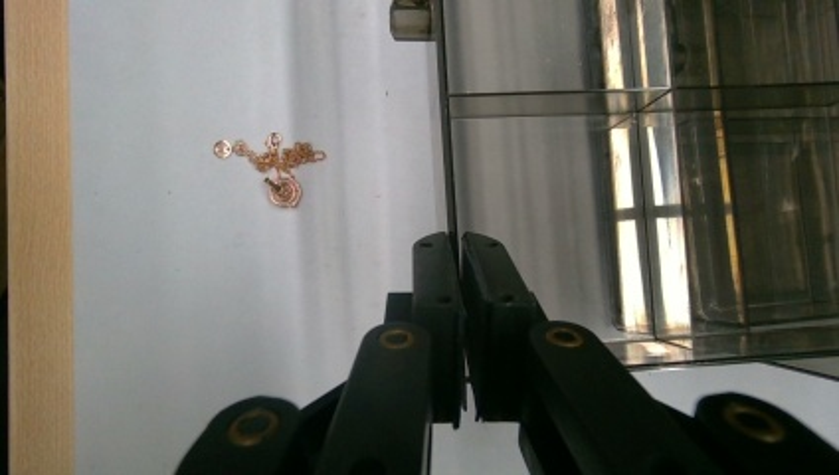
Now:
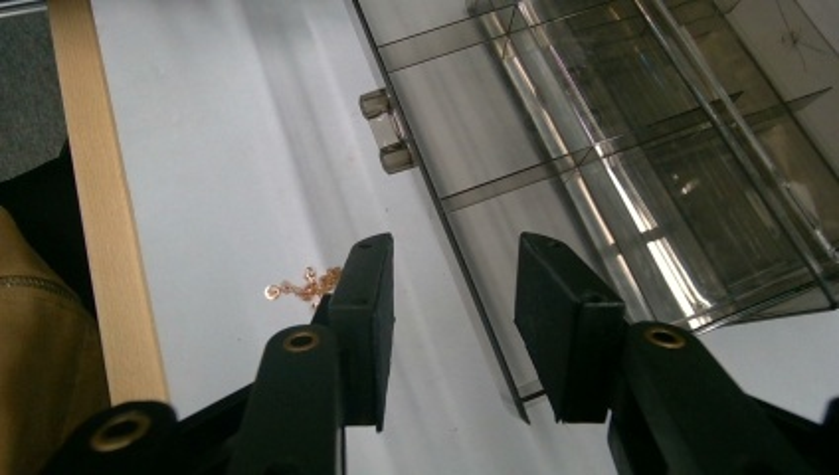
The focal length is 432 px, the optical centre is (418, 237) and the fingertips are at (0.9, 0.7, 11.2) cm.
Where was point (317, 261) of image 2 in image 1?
[286, 128]
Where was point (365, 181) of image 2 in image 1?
[371, 49]
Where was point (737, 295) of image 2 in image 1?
[753, 325]
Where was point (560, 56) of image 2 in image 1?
out of view
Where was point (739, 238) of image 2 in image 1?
[780, 254]
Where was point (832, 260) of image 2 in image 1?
out of view
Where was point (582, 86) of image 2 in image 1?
[680, 9]
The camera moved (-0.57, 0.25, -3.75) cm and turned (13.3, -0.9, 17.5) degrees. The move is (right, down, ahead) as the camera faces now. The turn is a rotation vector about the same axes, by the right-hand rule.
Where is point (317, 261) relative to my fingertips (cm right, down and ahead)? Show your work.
Same point in image 1: (286, 128)
Lens distortion: small
Without the rotation = (286, 128) rotated by (-13.3, 0.9, -17.5) degrees = (285, 271)
Disparity in x = 285 - 317 = -32 px
Pixels from centre = 285 - 418 = -133 px
Depth = (focal length × move right - pixels from centre × move ahead) / disparity = (432 × (-0.57) - (-133) × (-3.75)) / (-32) = (-246.24 - 498.75) / (-32) = -744.99 / (-32) = 23.3 cm
Right of the camera = (x - centre x) × depth / focal length = (317 - 418) × 23.3 / 432 = -5.4 cm
Down from the camera = (y - centre y) × depth / focal length = (261 - 237) × 23.3 / 432 = 1.3 cm
From the fingertips = (right, down, depth) - fingertips = (-5.4, 1.3, 23.3) - (0.9, 0.7, 11.2) = (-6.3, 0.6, 12.1) cm
Between the fingers? no
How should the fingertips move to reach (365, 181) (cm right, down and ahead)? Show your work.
Same point in image 1: (371, 49)
Lens distortion: small
Without the rotation = (371, 49) rotated by (-13.3, 0.9, -17.5) degrees = (344, 178)
Disparity in x = 344 - 365 = -21 px
Pixels from centre = 344 - 418 = -74 px
Depth = (focal length × move right - pixels from centre × move ahead) / disparity = (432 × (-0.57) - (-74) × (-3.75)) / (-21) = (-246.24 - 277.5) / (-21) = -523.74 / (-21) = 24.9 cm
Right of the camera = (x - centre x) × depth / focal length = (365 - 418) × 24.9 / 432 = -3.1 cm
Down from the camera = (y - centre y) × depth / focal length = (181 - 237) × 24.9 / 432 = -3.2 cm
From the fingertips = (right, down, depth) - fingertips = (-3.1, -3.2, 24.9) - (0.9, 0.7, 11.2) = (-4.0, -3.9, 13.7) cm
Between the fingers? no
